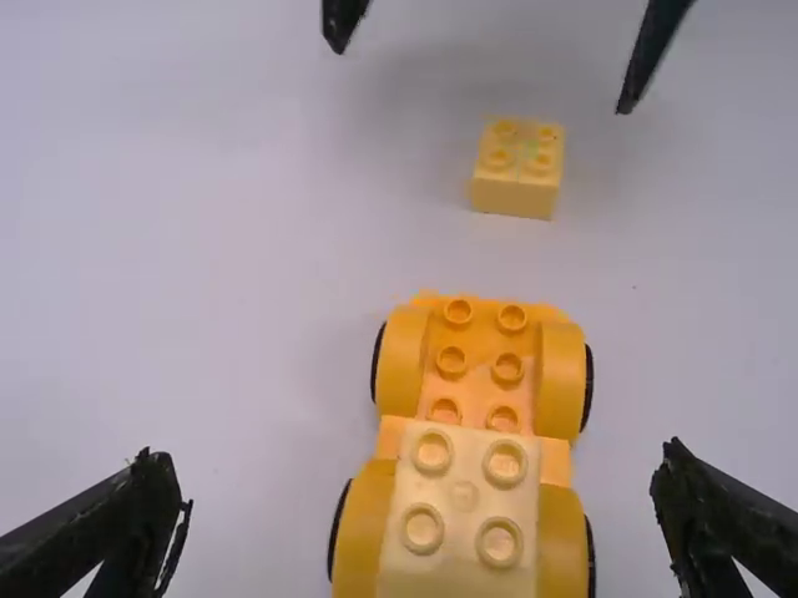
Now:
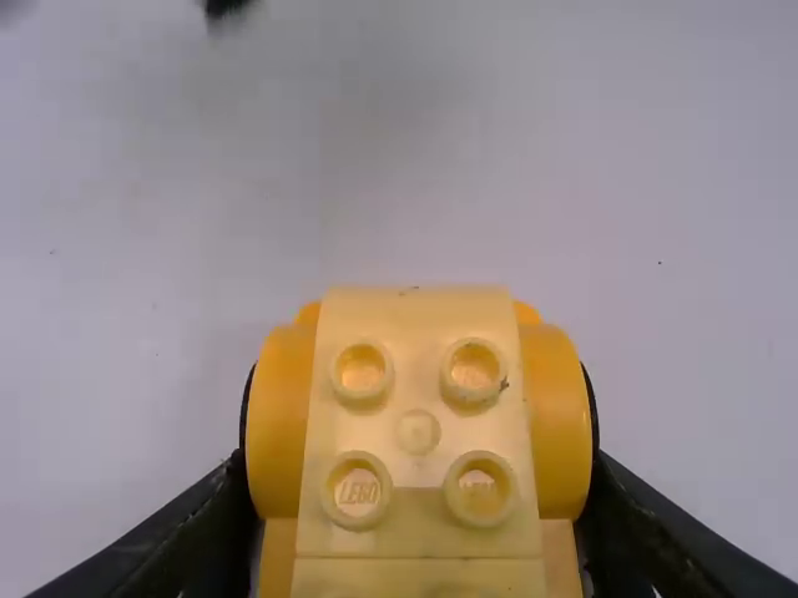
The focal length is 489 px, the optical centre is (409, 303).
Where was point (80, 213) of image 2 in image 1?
[234, 236]
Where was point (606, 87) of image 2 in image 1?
[615, 161]
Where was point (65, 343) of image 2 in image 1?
[224, 320]
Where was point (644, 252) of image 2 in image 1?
[625, 285]
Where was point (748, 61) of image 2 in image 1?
[734, 144]
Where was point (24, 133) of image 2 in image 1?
[198, 180]
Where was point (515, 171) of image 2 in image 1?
[537, 222]
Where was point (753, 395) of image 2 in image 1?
[692, 390]
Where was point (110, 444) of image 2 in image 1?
[251, 384]
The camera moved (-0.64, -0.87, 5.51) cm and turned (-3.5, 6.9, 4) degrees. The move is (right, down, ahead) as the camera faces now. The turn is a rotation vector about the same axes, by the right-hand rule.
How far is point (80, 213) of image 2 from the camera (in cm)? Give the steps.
Same point in image 1: (234, 236)
Lens distortion: small
With the camera's turn undone = (234, 236) rotated by (3.5, -6.9, -4) degrees = (156, 216)
Shift in x = 156 - 80 = 76 px
Pixels from centre = 156 - 409 = -253 px
Depth = (focal length · move right - pixels from centre · move ahead) / shift = (489 · (-0.64) - (-253) · 5.51) / 76 = (-312.96 - (-1394.03)) / 76 = 1081.07 / 76 = 14.2 cm
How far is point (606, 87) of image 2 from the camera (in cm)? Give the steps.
Same point in image 1: (615, 161)
Lens distortion: small
With the camera's turn undone = (615, 161) rotated by (3.5, -6.9, -4) degrees = (541, 123)
Shift in x = 541 - 606 = -65 px
Pixels from centre = 541 - 409 = 132 px
Depth = (focal length · move right - pixels from centre · move ahead) / shift = (489 · (-0.64) - 132 · 5.51) / (-65) = (-312.96 - 727.32) / (-65) = -1040.28 / (-65) = 16.0 cm
